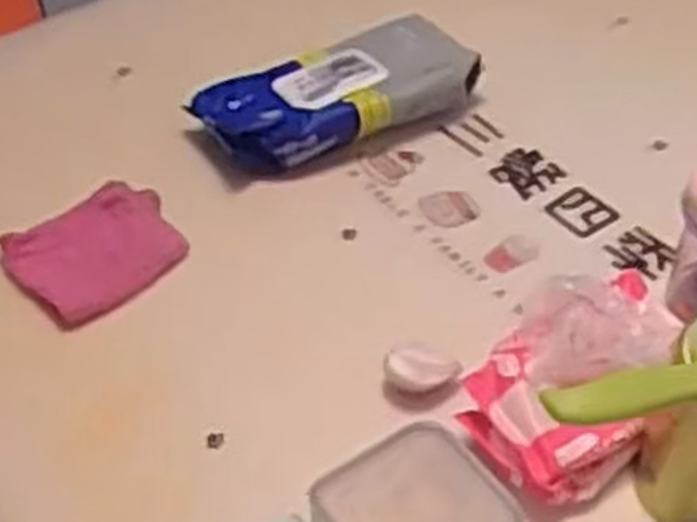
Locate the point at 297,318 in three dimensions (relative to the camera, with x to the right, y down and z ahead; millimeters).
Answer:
(-40, 45, 955)

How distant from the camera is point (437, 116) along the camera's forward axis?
1082 millimetres

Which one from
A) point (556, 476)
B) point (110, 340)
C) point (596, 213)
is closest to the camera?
point (556, 476)

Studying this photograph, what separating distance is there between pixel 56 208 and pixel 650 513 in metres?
0.52

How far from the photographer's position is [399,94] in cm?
103.6

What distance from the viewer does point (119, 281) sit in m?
0.94

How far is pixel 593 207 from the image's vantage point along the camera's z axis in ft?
3.40

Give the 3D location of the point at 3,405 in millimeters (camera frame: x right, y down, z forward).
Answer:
(-250, 105, 891)

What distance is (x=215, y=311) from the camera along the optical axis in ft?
3.13

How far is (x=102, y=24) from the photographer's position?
3.643 feet

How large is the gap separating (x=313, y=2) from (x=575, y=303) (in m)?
0.59

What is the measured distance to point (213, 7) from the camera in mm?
1163

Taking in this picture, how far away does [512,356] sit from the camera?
84.4 centimetres

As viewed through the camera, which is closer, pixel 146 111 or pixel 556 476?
pixel 556 476

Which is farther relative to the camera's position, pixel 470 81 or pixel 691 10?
pixel 691 10

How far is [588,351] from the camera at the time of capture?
0.83m

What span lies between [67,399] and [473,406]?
0.973ft

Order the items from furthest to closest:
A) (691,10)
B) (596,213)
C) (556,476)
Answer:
1. (691,10)
2. (596,213)
3. (556,476)

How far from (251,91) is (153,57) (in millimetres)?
105

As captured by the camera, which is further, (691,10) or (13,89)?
(691,10)

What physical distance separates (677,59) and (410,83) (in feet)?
1.21

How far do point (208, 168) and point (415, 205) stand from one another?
0.592 ft

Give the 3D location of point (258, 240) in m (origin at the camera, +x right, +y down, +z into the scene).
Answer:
(-0.075, -0.017, 1.000)
